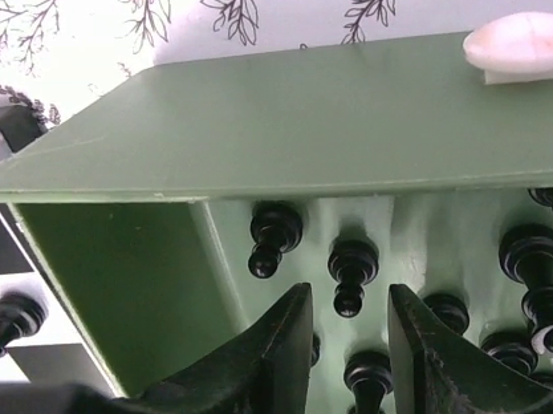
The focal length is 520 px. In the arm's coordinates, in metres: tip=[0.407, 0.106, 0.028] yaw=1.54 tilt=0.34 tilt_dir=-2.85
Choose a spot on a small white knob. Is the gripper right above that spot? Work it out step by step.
Small white knob: pixel (523, 47)
Going straight down, the gripper lands at: (346, 300)
Offset right in the picture ≈ 0.033 m
Offset up in the picture ≈ 0.076 m
Picture right, in the arm's axes = (cos(yaw), sin(yaw)) = (cos(1.54), sin(1.54)) = (0.031, 1.000)
Picture up, in the arm's axes = (-sin(yaw), cos(yaw)) = (-1.000, 0.031)
Move = offset right · picture right + offset up · picture up = 0.033 · (0.031, 1.000) + 0.076 · (-1.000, 0.031) = (-0.075, 0.035) m
Target = tip + move = (0.407, 0.106) + (-0.075, 0.035) = (0.332, 0.141) m
Length of the move = √((-0.075)² + 0.035²) = 0.083 m
Lined up (within 0.02 m)? 0.083 ≥ 0.02, so no
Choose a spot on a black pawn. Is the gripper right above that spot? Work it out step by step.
Black pawn: pixel (19, 316)
Going straight down, the gripper lands at: (346, 300)
Offset right in the picture ≈ -0.106 m
Offset up in the picture ≈ -0.013 m
Picture right, in the arm's axes = (cos(yaw), sin(yaw)) = (cos(1.54), sin(1.54)) = (0.031, 1.000)
Picture up, in the arm's axes = (-sin(yaw), cos(yaw)) = (-1.000, 0.031)
Move = offset right · picture right + offset up · picture up = -0.106 · (0.031, 1.000) + (-0.013) · (-1.000, 0.031) = (0.010, -0.106) m
Target = tip + move = (0.407, 0.106) + (0.010, -0.106) = (0.417, 0.000) m
Length of the move = √(0.010² + (-0.106)²) = 0.106 m
Lined up (within 0.02 m)? 0.106 ≥ 0.02, so no
